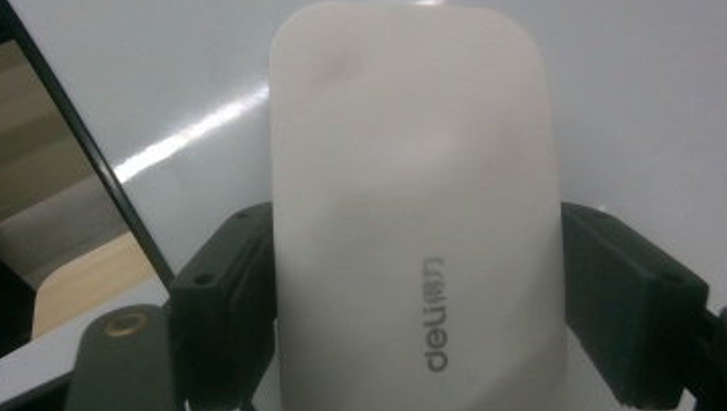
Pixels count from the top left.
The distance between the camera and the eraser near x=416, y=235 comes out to 0.089 m.
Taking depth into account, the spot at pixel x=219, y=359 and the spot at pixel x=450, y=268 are 0.046 m apart.
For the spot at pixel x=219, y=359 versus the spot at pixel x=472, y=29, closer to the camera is the spot at pixel x=219, y=359.
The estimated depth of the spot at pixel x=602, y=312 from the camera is 0.080 m.
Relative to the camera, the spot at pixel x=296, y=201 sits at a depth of 0.088 m.
